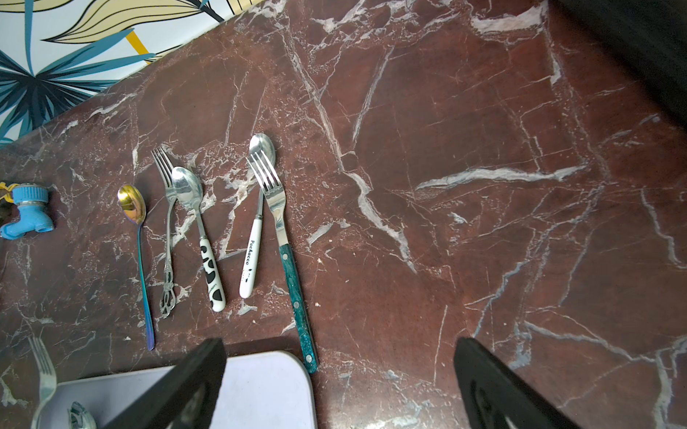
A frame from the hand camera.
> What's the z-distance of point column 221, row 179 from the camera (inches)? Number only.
12.3
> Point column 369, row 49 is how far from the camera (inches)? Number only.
11.2
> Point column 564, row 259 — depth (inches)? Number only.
7.8
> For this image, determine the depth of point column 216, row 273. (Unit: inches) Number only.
10.9
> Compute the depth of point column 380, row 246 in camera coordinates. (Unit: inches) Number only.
9.4
